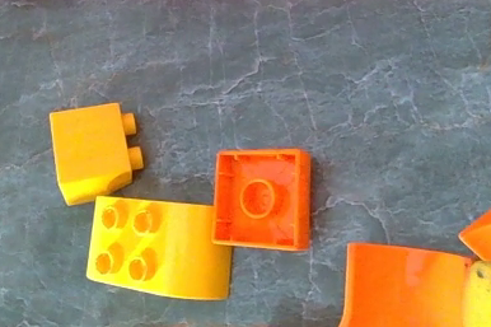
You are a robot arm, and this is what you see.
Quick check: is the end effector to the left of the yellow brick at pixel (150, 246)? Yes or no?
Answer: no
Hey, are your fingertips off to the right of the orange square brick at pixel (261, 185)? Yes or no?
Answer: no
